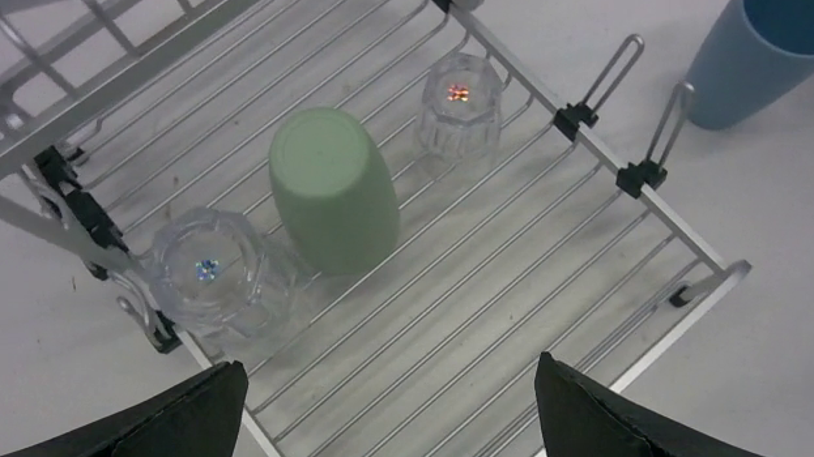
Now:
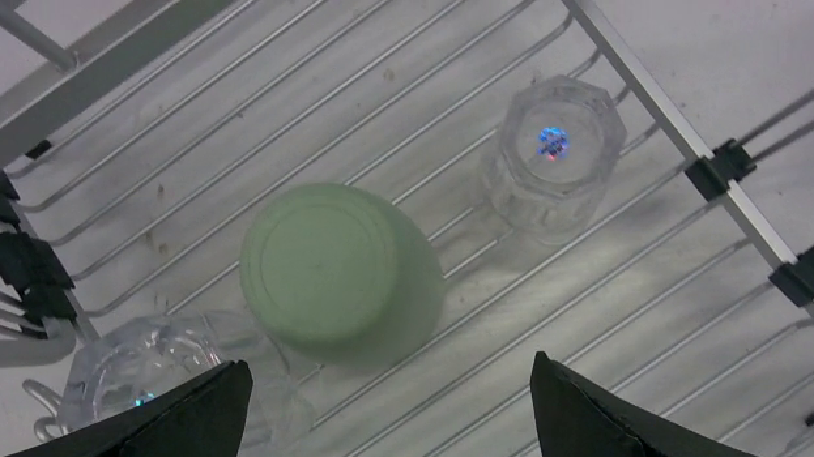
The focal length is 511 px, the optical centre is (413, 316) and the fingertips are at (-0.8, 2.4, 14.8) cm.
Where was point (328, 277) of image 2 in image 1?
[327, 156]
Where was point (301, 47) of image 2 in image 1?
[278, 71]
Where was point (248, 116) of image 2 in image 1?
[240, 119]
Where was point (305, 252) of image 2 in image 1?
[311, 144]
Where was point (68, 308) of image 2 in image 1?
[122, 244]
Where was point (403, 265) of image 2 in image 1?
[372, 153]
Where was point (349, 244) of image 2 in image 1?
[339, 137]
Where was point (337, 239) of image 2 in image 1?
[331, 135]
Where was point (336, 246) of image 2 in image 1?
[331, 139]
